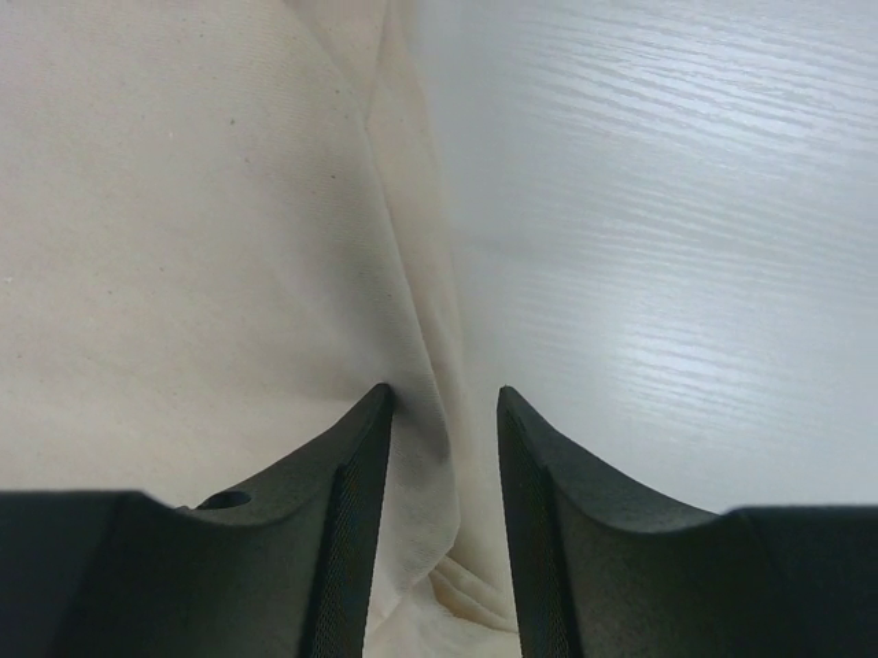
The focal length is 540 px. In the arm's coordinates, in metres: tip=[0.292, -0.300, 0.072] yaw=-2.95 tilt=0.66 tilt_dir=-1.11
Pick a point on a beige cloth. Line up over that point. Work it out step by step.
Beige cloth: at (224, 246)
Spot straight below the gripper: (470, 363)
Gap right in the picture ~ -0.075 m
Gap up in the picture ~ 0.042 m
Picture right, in the arm's axes = (cos(yaw), sin(yaw)) = (cos(-2.95), sin(-2.95)) = (-0.982, -0.190)
Picture up, in the arm's axes = (-sin(yaw), cos(yaw)) = (0.190, -0.982)
Move = gap right * picture right + gap up * picture up = -0.075 * (-0.982, -0.190) + 0.042 * (0.190, -0.982) = (0.082, -0.027) m
New position = tip + move = (0.292, -0.300) + (0.082, -0.027) = (0.374, -0.327) m
Length of the move = sqrt(0.082**2 + (-0.027)**2) = 0.086 m
Lined up already (within 0.02 m)? 0.086 >= 0.02, so no
